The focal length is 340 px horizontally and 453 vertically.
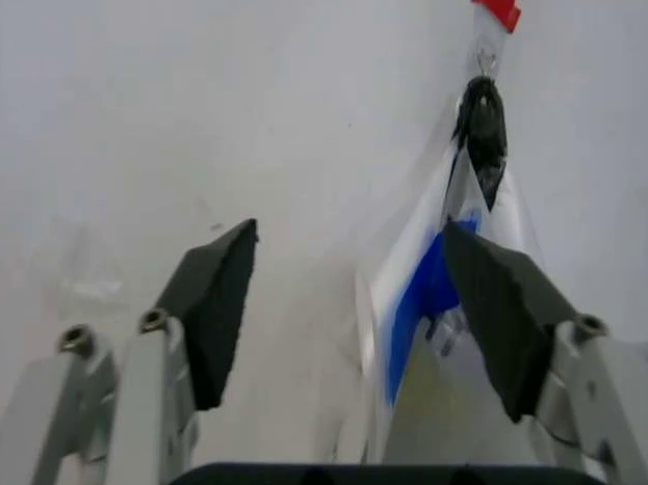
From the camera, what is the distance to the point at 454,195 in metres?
0.310

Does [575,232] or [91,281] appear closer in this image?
[91,281]

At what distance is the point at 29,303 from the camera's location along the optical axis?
307 millimetres

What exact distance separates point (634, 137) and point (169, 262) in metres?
0.552

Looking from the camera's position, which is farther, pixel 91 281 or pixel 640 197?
pixel 640 197

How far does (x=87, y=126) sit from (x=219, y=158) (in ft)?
0.375

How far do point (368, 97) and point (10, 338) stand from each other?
379 millimetres

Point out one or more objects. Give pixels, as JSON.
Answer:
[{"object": "bag", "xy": [448, 283]}]

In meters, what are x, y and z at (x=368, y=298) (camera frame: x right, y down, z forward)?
(0.035, 0.033, 0.267)

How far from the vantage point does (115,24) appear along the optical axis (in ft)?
0.951

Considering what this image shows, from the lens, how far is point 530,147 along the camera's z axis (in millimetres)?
389

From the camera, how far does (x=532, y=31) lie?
14.54 inches

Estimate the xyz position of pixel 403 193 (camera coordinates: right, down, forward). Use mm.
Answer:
(85, -40, 366)

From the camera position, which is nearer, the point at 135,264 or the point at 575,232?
the point at 135,264

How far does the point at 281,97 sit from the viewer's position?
32.7 centimetres

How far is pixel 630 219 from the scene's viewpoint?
0.435 m

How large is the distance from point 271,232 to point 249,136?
0.074 metres

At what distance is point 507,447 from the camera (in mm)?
349
